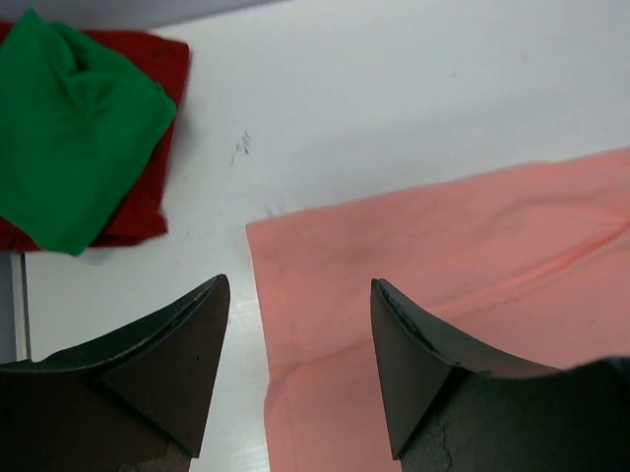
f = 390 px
How far must you still advance to be level with the pink cloth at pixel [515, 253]? Measure in cm. No need to be exact.
15 centimeters.

How far is the fingertip position from the green t-shirt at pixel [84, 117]? Measure in cm. No need to be exact.
33 centimeters.

Looking at the image, how far left or right of the fingertips is the pink cloth? Measure in cm. No need to be exact.
20 centimeters to the right.

